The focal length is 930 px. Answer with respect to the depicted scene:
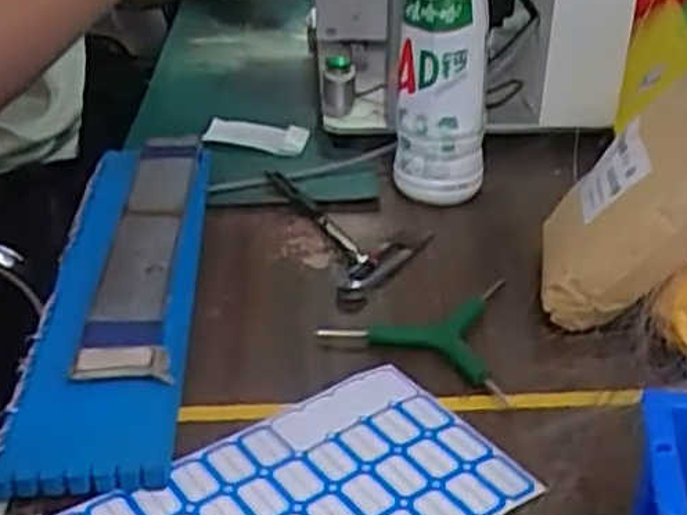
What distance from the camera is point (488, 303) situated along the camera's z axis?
0.57 metres

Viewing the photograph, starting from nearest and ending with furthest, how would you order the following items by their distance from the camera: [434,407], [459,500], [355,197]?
[459,500] → [434,407] → [355,197]

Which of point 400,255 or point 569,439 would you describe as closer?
point 569,439

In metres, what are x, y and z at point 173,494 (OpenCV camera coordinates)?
(-0.079, 0.110, 0.435)

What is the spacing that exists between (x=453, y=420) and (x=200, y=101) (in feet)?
1.68

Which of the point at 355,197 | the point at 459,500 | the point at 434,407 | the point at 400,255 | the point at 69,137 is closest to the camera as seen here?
the point at 459,500

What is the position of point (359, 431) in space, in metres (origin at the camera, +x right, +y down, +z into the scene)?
(0.008, 0.088, 0.471)

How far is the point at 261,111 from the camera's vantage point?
0.80 metres

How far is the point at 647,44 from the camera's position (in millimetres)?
752

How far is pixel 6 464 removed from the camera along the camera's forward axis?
43.6 cm

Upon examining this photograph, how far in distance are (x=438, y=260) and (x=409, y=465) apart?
0.666 ft

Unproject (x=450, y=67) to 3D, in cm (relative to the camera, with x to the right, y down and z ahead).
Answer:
(7.5, -13.4, 65.0)

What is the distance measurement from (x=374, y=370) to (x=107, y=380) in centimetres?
14.2

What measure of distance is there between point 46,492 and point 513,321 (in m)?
0.28

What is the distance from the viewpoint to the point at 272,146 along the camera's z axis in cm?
80.5

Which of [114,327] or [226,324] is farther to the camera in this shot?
[226,324]

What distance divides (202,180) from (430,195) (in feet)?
0.55

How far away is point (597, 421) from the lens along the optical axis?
1.545ft

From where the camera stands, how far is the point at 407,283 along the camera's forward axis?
23.64 inches

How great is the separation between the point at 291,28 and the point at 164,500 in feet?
2.47

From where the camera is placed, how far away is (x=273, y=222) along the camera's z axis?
0.66 meters

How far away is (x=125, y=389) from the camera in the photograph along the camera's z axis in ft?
1.59
